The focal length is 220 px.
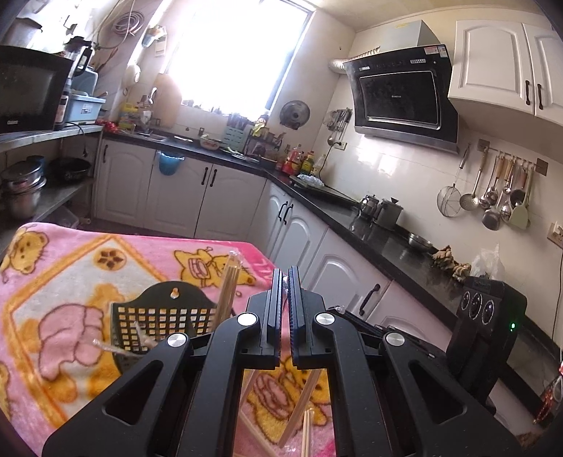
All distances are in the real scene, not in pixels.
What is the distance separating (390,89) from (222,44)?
1.601 meters

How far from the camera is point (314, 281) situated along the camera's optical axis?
0.957 metres

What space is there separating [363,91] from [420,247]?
1.159 metres

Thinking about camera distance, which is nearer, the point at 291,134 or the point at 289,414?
the point at 289,414

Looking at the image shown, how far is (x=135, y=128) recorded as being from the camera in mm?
1337

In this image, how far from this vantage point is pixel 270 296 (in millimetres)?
96

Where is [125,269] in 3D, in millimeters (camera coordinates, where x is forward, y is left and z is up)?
(417, 357, -96)

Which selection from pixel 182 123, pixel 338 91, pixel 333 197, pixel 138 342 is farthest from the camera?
pixel 338 91

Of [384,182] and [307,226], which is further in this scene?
[384,182]

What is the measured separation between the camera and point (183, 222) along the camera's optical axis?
152.4cm

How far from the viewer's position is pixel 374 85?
3.862ft

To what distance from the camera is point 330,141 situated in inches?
75.58

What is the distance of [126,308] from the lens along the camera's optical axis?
22.3 cm

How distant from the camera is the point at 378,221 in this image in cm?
115.9

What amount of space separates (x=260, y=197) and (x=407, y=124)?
1146 millimetres

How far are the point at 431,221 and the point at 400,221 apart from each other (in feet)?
0.701

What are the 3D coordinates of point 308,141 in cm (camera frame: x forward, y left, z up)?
(212.3, -27.0, 87.2)

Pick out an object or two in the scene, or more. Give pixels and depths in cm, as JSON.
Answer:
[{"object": "basket", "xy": [162, 319], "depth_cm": 25.7}]
